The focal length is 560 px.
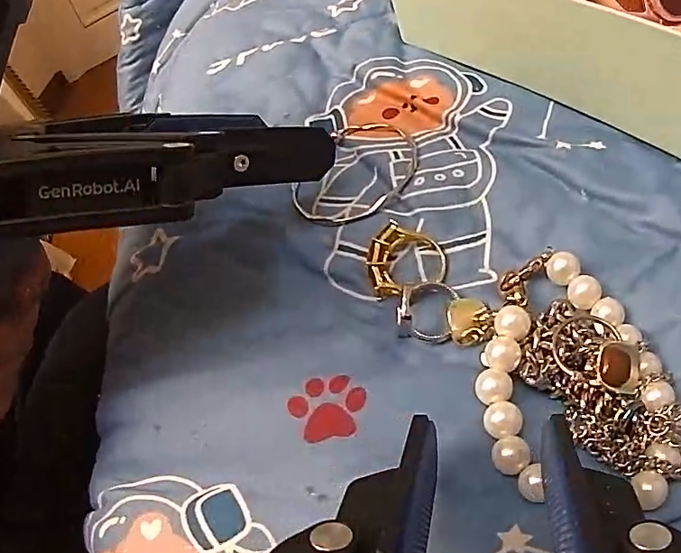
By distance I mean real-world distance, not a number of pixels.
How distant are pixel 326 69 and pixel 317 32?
49mm

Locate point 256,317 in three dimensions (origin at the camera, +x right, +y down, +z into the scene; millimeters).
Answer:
(-27, 13, 179)

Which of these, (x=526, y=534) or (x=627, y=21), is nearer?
(x=526, y=534)

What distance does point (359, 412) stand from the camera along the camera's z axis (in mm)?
147

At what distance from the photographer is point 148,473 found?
0.522 feet

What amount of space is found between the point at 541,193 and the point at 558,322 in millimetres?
52

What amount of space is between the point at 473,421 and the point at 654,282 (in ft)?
0.22

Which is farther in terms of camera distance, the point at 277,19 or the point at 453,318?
the point at 277,19

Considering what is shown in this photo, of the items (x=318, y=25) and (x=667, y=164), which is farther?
(x=318, y=25)

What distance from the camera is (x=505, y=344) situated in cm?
14.1

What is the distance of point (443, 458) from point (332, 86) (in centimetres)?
18.5

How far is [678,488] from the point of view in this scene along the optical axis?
0.11 metres

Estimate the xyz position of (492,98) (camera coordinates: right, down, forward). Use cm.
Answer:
(5.9, -7.3, 21.1)

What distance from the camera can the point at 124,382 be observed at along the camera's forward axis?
0.19 metres

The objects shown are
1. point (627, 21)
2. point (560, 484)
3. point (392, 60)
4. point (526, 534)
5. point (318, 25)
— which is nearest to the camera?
point (560, 484)

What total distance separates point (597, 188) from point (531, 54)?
0.07 metres

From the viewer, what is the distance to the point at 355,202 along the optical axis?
19.9cm

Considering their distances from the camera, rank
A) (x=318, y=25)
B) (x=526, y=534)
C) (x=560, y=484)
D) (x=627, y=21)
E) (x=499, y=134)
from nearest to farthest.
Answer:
(x=560, y=484) → (x=526, y=534) → (x=627, y=21) → (x=499, y=134) → (x=318, y=25)

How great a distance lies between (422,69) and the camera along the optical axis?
0.790 ft

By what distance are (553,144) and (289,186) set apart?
10.2 cm

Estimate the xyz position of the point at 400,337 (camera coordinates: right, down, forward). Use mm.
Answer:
(17, 18, 159)

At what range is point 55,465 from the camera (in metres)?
0.21

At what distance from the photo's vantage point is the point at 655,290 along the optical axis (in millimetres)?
141
